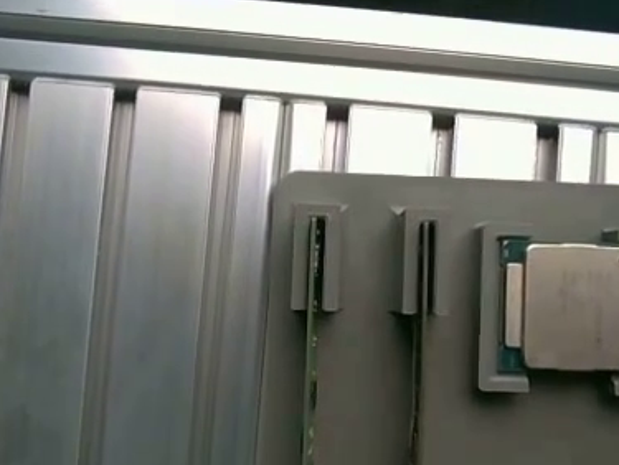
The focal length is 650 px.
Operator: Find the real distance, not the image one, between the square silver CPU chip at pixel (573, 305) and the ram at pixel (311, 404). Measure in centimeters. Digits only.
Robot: 9.5
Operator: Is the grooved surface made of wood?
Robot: No, it looks like metal
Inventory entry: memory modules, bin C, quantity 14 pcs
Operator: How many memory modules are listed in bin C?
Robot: 14 pcs
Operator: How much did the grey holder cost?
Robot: Can't tell from the photo
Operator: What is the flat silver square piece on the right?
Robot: A processor chip
